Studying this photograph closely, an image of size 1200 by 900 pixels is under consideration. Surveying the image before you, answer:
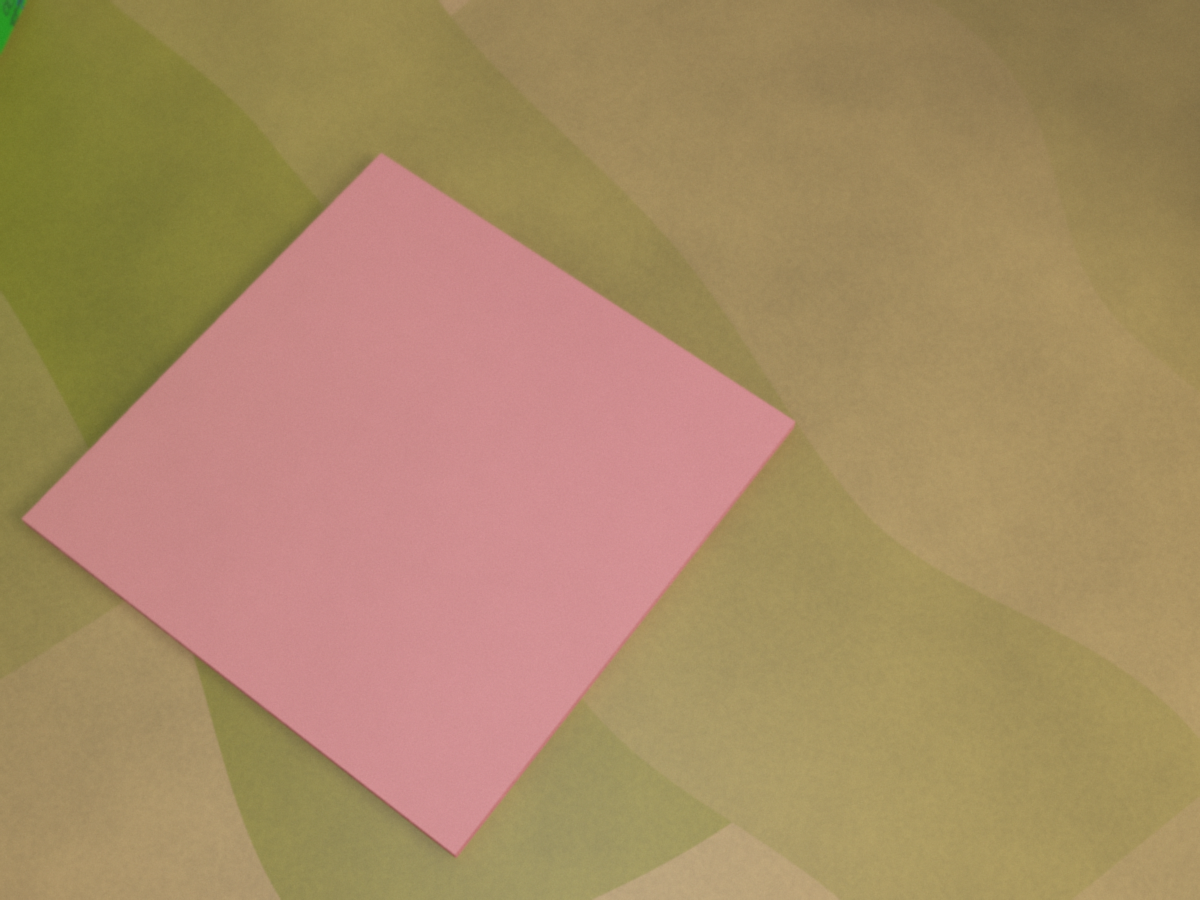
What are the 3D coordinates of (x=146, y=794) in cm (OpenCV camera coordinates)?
(-6.2, 4.7, 23.1)

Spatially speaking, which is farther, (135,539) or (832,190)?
(832,190)

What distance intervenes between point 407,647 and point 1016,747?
0.282ft

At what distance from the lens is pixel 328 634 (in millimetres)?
239

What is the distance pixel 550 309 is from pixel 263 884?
95 millimetres

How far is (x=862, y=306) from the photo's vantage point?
266mm

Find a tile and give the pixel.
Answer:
(413, 494)

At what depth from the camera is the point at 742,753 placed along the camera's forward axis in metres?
0.234

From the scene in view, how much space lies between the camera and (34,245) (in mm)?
270

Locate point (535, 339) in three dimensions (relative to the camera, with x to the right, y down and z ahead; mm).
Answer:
(-10, -17, 260)

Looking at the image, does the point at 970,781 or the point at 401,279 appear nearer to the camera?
the point at 970,781

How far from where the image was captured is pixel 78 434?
0.255 meters

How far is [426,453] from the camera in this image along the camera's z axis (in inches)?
9.91

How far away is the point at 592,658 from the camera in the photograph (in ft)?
0.781

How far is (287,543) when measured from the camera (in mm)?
245

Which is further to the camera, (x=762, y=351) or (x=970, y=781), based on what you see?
(x=762, y=351)

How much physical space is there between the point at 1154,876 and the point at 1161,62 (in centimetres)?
13.8
